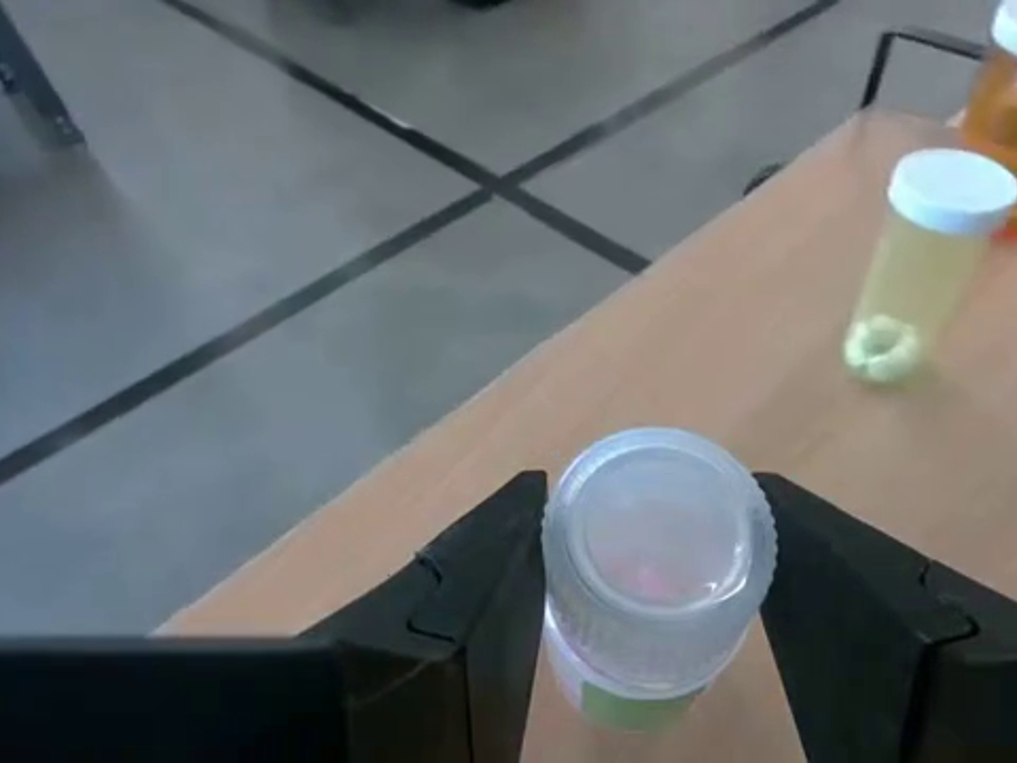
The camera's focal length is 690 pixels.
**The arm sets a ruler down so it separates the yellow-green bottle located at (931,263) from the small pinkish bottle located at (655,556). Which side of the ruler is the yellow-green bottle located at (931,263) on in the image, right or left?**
right

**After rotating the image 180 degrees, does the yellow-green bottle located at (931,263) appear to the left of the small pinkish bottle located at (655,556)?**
yes

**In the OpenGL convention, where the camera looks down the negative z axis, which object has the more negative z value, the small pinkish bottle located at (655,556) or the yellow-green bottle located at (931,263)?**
the yellow-green bottle

